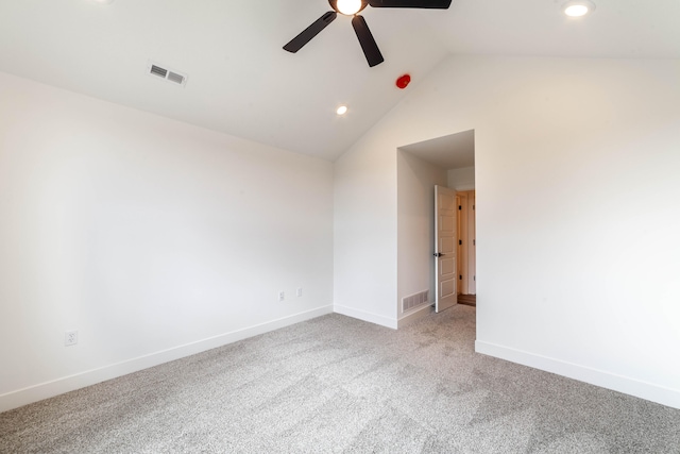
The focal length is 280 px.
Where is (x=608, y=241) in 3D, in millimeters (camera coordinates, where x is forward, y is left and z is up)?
(2400, -2263, -125)

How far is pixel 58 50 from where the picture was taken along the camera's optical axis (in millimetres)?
2064

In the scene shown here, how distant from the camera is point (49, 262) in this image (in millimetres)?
2246

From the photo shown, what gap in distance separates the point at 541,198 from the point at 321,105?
2.55m

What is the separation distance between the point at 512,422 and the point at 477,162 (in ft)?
7.86

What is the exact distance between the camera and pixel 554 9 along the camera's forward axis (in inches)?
80.0

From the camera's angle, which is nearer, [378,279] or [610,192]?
[610,192]

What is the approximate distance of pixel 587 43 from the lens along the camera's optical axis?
2303 millimetres

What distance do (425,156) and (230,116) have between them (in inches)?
108

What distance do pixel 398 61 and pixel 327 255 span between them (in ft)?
9.18

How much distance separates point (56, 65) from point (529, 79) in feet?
13.4

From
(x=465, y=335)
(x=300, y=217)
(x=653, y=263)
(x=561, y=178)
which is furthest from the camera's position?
(x=300, y=217)

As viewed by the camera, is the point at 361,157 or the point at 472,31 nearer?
the point at 472,31

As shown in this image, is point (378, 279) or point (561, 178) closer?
point (561, 178)

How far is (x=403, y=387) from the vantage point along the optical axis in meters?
2.38

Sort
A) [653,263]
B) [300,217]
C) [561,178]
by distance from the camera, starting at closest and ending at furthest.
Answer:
[653,263] → [561,178] → [300,217]

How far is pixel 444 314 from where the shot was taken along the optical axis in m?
4.39

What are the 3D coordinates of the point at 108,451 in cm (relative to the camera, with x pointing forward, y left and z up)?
(170, 138, -134)

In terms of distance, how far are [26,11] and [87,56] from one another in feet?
1.21

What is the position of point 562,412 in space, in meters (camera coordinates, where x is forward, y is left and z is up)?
(2.06, -1.61, -1.34)

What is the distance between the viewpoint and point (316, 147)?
4.11m

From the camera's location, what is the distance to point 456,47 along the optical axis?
316cm

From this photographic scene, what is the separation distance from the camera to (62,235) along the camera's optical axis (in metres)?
2.30
